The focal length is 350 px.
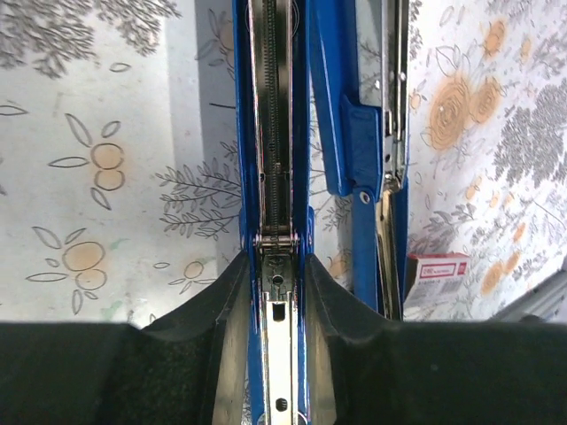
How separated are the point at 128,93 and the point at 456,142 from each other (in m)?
0.205

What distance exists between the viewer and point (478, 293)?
1.148 feet

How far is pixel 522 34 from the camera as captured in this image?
0.759ft

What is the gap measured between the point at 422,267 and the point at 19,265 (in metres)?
0.214

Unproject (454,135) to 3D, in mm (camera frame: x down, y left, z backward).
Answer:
(-54, -111, -226)

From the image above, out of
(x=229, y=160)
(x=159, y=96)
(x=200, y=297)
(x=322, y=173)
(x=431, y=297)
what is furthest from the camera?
(x=431, y=297)

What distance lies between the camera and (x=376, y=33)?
133 mm

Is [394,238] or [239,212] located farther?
[394,238]

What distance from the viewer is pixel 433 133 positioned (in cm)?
21.3

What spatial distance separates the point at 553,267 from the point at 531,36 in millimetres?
375

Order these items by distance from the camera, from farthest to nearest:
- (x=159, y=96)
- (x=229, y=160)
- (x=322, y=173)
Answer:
1. (x=322, y=173)
2. (x=229, y=160)
3. (x=159, y=96)

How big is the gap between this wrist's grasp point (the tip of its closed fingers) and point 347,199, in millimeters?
61

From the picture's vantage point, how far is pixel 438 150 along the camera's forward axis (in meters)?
0.222

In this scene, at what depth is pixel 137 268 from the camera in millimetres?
134

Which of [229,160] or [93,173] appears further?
[229,160]

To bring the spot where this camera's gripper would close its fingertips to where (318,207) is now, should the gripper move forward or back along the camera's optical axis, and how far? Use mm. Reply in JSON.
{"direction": "forward", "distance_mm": 29}

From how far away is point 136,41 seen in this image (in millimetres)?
107

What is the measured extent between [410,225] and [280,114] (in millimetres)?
149

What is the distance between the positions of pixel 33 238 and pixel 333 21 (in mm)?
133

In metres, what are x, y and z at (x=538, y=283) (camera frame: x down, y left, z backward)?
(0.091, -0.344, -0.465)

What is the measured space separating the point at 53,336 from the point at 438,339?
0.037 m

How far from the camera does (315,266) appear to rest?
0.126 m

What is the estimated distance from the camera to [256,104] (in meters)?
0.116

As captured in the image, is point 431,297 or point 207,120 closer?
point 207,120

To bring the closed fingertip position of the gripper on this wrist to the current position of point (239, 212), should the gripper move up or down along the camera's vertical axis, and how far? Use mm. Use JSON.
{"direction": "up", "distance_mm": 20}

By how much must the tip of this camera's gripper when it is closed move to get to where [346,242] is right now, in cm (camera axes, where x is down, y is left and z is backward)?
(-0.4, -3.9, -5.1)

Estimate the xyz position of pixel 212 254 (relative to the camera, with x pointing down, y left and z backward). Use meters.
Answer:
(0.016, 0.032, -0.151)
